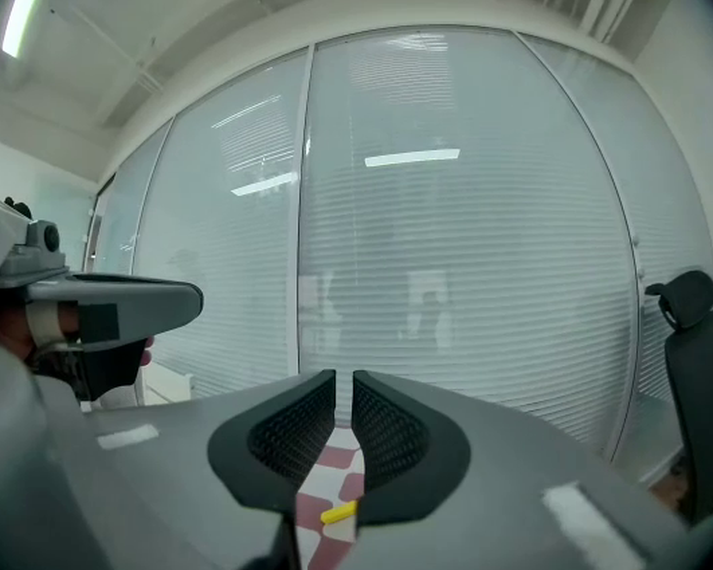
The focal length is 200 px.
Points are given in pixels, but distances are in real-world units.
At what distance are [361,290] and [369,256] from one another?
8.6 cm

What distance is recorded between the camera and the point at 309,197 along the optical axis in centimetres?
54.7

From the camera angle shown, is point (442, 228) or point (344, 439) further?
point (442, 228)

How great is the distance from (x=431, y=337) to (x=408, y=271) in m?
0.17

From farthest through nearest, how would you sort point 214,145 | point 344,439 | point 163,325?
point 214,145 > point 344,439 > point 163,325

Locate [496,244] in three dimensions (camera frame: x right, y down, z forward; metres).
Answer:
(0.343, -0.095, 0.436)

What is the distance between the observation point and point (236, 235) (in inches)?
23.09

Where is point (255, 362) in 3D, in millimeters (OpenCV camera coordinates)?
(-294, 232, 539)

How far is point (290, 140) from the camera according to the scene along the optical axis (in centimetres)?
57.6

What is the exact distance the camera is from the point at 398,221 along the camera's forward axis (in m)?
0.49

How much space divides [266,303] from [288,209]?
0.28 m

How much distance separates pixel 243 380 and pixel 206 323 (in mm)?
236

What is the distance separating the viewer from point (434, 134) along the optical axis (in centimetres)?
48.2

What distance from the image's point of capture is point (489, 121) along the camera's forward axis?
17.62 inches

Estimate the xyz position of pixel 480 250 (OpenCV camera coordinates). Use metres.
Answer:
(0.299, -0.082, 0.444)

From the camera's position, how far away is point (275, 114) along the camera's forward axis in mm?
606

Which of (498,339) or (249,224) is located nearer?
(498,339)

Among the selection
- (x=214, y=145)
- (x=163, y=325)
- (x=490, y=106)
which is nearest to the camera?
(x=163, y=325)

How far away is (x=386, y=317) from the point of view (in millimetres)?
481

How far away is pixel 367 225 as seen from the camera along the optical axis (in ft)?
1.66

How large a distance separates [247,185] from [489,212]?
74.5cm

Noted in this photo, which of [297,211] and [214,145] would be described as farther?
[214,145]

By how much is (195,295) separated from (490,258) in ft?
1.78
